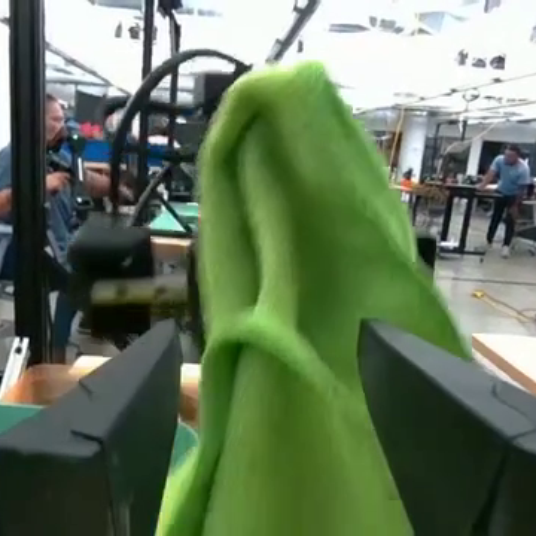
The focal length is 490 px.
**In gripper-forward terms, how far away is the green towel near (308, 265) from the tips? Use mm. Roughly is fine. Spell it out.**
Twenty-two millimetres.

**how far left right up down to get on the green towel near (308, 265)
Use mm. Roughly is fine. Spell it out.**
Right thirteen millimetres and up eleven millimetres.

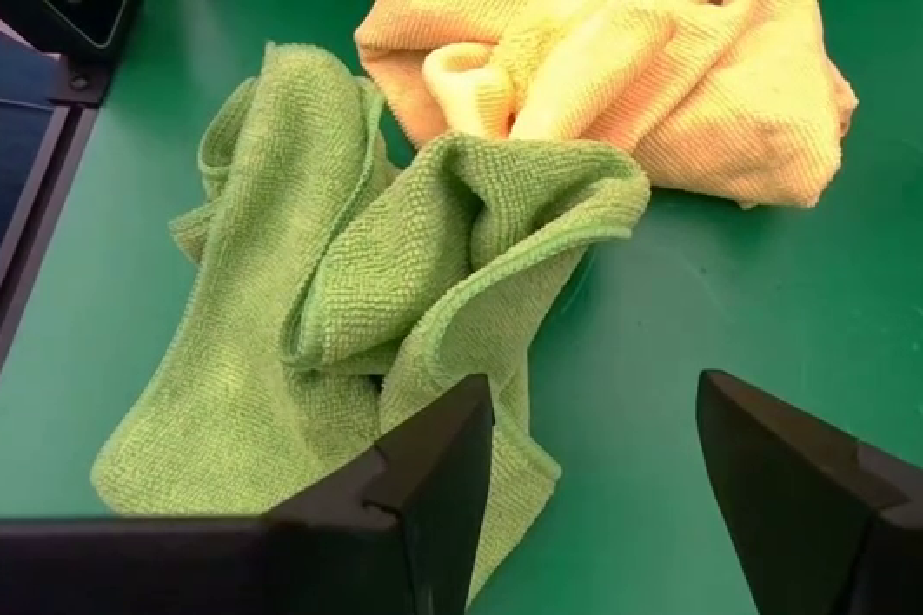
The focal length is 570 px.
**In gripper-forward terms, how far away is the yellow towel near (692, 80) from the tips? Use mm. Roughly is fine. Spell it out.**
One hundred twenty-two millimetres.

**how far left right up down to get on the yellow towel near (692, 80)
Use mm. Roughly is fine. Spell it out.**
Right forty-five millimetres and up sixty-two millimetres.

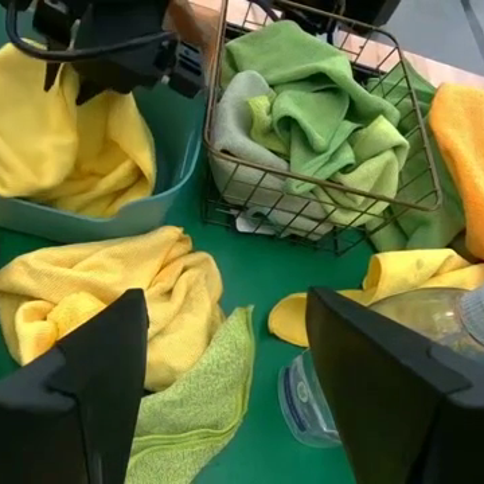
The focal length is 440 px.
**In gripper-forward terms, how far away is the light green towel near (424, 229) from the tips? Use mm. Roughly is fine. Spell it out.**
Three hundred fifty-three millimetres.

